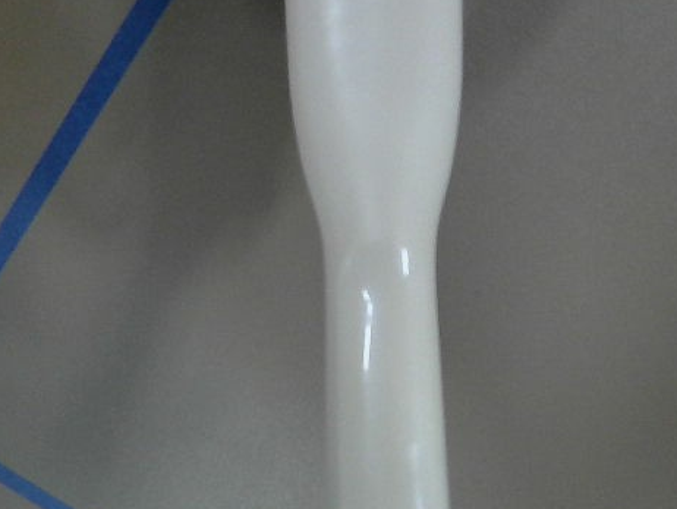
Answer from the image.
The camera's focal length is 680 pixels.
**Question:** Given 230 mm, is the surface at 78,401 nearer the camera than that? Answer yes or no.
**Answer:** No.

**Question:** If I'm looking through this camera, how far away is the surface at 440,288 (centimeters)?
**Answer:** The camera is 27.3 cm from the surface at 440,288.

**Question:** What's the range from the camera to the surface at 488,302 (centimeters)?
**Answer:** Somewhere near 27.4 cm.

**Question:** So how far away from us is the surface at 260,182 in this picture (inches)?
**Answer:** About 10.3 in from the camera.

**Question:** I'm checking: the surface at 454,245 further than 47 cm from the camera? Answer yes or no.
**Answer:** No.

